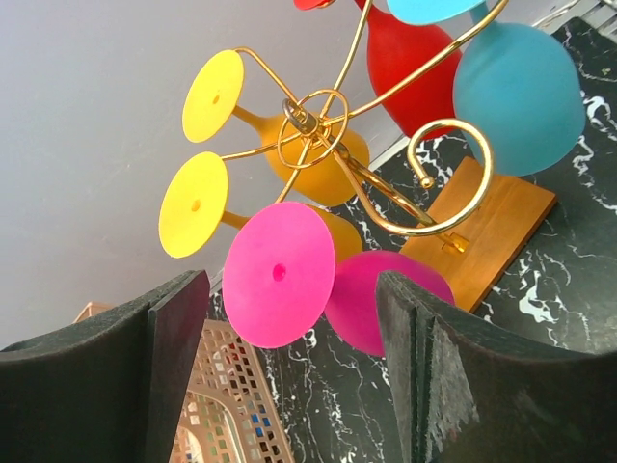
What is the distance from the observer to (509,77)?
226 millimetres

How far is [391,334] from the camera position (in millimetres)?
137

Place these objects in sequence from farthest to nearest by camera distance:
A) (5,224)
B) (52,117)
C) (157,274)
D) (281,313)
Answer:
(157,274), (5,224), (52,117), (281,313)

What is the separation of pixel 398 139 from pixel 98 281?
0.590 m

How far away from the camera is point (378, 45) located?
0.991 feet

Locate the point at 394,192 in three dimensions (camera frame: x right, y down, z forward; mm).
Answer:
(75, -37, 333)

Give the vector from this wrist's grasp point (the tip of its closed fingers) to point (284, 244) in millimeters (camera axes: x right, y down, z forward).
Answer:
(-4, -12, 46)

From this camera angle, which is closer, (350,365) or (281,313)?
(281,313)

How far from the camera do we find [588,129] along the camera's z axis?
43.0 cm

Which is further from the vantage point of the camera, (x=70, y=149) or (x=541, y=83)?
(x=70, y=149)

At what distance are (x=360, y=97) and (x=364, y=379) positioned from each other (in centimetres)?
39.2

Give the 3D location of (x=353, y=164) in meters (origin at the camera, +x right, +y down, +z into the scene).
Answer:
(0.036, -0.058, 0.310)

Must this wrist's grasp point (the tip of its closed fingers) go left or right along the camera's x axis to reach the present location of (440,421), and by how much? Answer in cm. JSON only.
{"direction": "right", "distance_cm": 4.0}

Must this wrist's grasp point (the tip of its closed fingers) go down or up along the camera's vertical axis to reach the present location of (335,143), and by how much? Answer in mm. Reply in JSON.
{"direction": "up", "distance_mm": 72}

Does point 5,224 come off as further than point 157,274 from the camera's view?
No

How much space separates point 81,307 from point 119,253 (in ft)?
0.628

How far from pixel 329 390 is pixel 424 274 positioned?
0.339m

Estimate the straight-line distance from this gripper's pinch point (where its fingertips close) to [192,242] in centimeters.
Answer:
12.1

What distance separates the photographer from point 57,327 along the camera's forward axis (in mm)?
780

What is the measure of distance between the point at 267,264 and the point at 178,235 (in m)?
0.092

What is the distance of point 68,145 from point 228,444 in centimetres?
47.8

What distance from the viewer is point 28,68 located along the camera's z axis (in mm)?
395

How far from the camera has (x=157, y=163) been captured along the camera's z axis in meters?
0.531

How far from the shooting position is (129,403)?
8.8 centimetres

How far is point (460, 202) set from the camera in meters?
0.480

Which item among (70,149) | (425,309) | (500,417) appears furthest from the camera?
(70,149)

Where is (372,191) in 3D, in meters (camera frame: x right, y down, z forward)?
(0.100, -0.069, 0.598)
